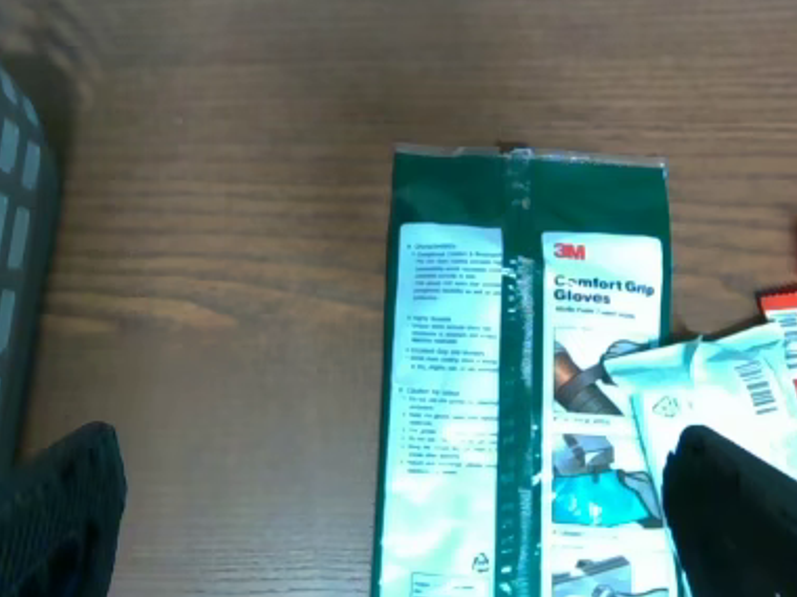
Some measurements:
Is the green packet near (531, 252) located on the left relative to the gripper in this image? Nope
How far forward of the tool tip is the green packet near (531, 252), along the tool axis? It's 0.222 m.
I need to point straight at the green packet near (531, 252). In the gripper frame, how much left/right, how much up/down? It's 0.070 m right and 0.087 m down.
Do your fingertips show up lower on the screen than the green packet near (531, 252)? Yep.
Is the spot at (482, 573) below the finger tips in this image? Yep.
